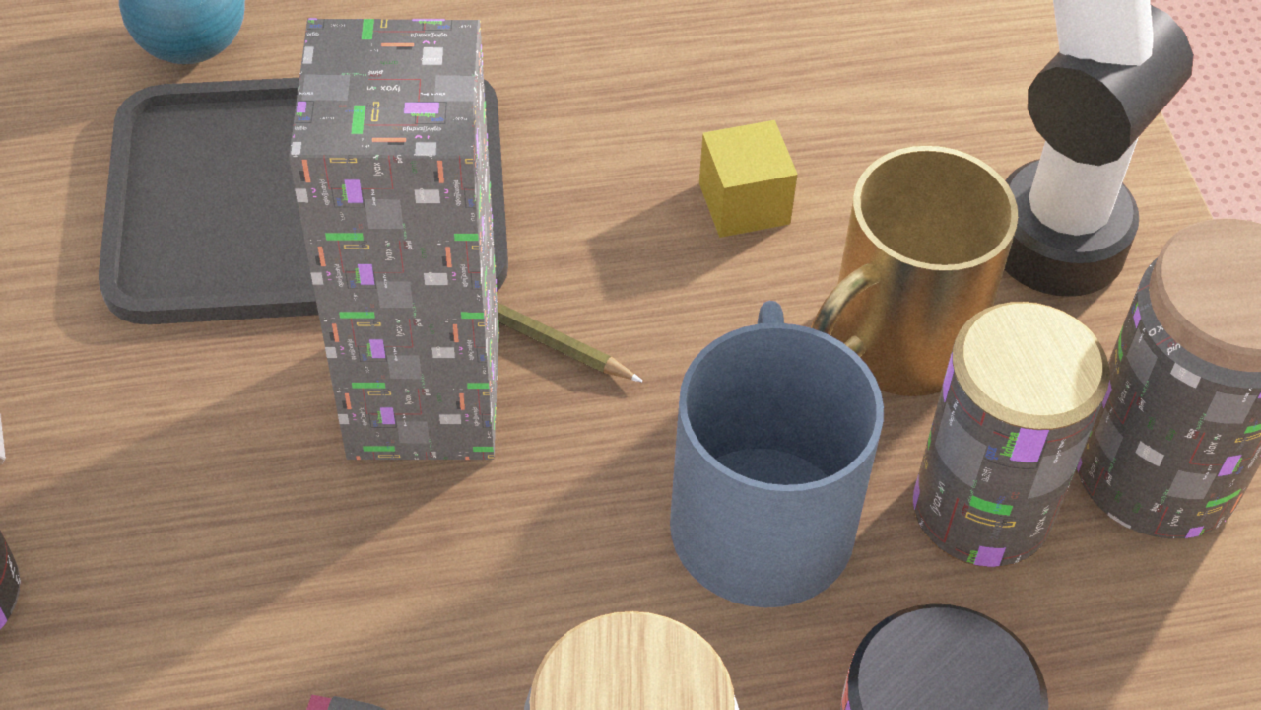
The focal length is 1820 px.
Prompt: Of the can at pixel x=1009, y=432 and the cube at pixel x=747, y=178, which lies nearer to the camera?
Response: The can.

Prompt: Give me the range from the camera to the box at pixel x=400, y=232. (in cm)
Response: 74 centimeters.

Prompt: Which is the more faraway one, the point at x=253, y=41 or the mug at pixel x=772, y=434?
Response: The point at x=253, y=41.

Prompt: distance camera the point at x=415, y=325
(in cm)
Response: 79 centimeters.

Prompt: What is the distance between the camera and the point at x=500, y=322 in cm?
Response: 92 centimeters.

Prompt: From the camera's point of view, is the point at x=1167, y=84 more than 100 centimeters away?
Response: No.

